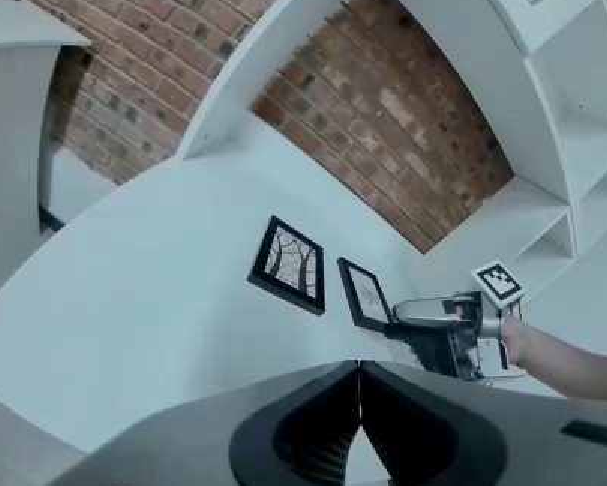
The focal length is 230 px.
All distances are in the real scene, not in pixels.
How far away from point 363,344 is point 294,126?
1.855 ft

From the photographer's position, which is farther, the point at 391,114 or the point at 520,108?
the point at 391,114

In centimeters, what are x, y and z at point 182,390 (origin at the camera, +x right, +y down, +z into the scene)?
(-10.1, 11.4, 15.7)

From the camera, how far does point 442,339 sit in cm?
23.1

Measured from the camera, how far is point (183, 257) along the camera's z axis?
0.25 metres

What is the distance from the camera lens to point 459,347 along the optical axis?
0.22 meters

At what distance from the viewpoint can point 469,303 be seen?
23.3 cm

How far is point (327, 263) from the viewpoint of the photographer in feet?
1.39

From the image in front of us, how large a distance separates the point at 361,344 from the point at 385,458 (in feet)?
0.85

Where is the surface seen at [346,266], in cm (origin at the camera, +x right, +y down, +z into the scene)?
(8.6, 4.7, 44.8)

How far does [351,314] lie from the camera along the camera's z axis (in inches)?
14.19

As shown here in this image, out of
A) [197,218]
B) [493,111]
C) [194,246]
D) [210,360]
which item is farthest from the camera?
[493,111]

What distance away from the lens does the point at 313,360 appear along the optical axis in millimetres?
251

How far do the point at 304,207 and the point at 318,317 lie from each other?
0.971 feet

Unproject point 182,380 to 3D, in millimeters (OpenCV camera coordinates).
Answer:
(-103, 108, 164)

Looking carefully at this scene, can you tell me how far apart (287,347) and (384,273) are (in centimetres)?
40.3

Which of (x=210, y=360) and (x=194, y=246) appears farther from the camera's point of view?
(x=194, y=246)

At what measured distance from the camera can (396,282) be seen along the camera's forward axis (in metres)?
0.58

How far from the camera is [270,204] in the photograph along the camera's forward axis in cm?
44.4

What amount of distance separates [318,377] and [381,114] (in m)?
0.66

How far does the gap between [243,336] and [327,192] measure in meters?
0.47

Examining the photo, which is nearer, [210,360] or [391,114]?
[210,360]

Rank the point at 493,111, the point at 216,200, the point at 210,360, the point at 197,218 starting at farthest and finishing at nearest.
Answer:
the point at 493,111
the point at 216,200
the point at 197,218
the point at 210,360
